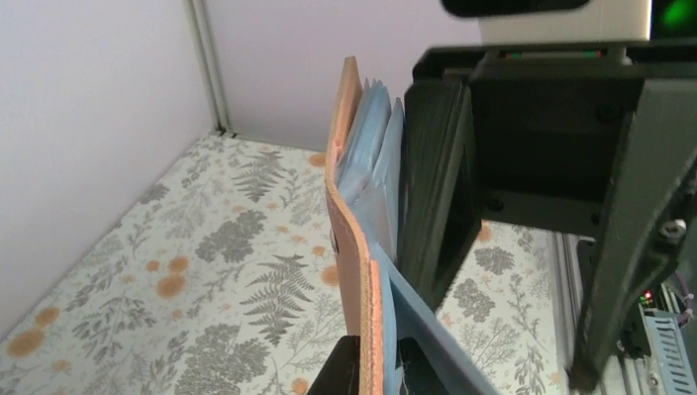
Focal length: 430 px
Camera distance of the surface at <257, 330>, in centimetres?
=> 57.4 cm
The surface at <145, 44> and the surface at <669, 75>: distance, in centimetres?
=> 77.8 cm
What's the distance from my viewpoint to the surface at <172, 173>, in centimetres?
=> 83.1 cm
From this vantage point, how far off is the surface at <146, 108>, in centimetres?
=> 75.6 cm
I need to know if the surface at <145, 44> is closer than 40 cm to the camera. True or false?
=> false
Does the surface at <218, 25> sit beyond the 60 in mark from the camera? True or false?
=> false
